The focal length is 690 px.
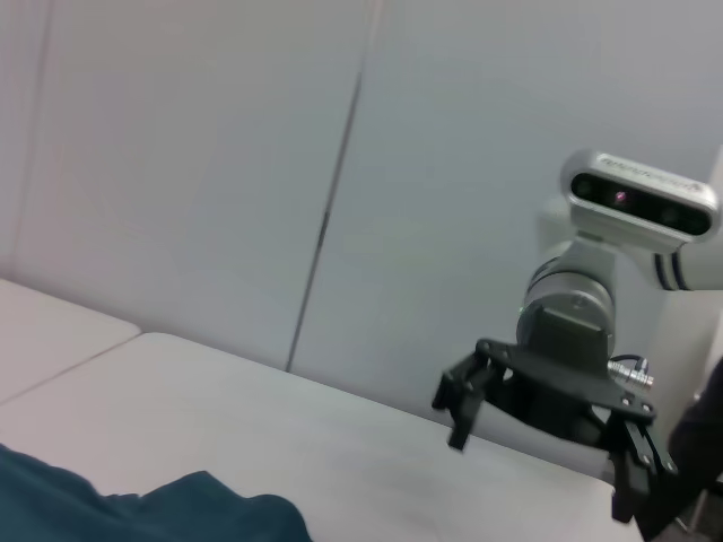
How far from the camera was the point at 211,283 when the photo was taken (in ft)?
2.717

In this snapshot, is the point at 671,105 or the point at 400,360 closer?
the point at 671,105

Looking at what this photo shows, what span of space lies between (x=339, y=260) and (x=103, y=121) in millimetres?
327

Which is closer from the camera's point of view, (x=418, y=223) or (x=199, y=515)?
(x=199, y=515)

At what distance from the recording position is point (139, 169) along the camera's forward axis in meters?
0.823

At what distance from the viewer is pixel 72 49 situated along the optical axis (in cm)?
81.5

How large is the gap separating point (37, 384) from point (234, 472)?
0.208 metres

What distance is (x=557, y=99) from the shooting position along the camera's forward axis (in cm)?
71.8

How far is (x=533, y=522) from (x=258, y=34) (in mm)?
581

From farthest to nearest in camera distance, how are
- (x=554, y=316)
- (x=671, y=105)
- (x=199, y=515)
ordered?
(x=671, y=105) > (x=199, y=515) > (x=554, y=316)

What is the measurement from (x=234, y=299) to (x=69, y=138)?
0.910 ft

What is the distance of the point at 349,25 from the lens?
29.63 inches

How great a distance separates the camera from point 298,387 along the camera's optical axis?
2.583ft

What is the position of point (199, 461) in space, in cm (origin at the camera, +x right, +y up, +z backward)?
(-13.0, -15.7, -58.2)

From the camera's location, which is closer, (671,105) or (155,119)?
(671,105)

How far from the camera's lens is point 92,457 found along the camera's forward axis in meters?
0.545

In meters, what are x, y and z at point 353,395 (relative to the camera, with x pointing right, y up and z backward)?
(-0.001, -0.142, -0.804)

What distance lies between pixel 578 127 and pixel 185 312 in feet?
1.628

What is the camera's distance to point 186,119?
80.2 cm

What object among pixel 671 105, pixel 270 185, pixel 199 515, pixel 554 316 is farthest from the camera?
pixel 270 185

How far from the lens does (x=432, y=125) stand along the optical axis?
2.457 feet

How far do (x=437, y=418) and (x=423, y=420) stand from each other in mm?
18

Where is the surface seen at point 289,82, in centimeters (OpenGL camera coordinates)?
(-7.2, 21.5, -77.3)
